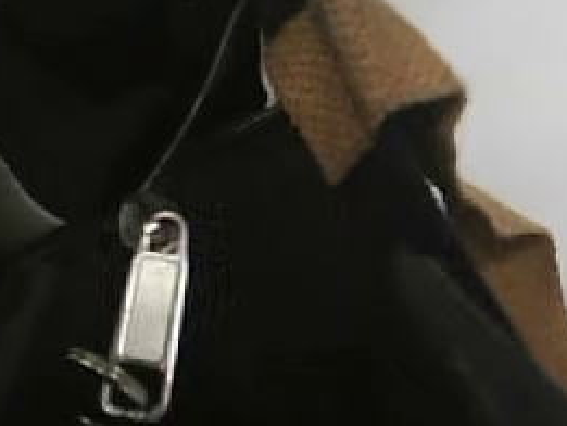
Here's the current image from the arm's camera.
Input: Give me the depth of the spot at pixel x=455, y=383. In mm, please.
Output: approx. 93 mm
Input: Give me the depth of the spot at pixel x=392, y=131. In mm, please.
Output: approx. 162 mm
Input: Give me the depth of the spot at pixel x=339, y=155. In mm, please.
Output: approx. 173 mm
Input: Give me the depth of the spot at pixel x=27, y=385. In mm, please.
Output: approx. 97 mm
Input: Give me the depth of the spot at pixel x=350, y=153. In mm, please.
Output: approx. 171 mm
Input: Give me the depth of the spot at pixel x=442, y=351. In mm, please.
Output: approx. 98 mm
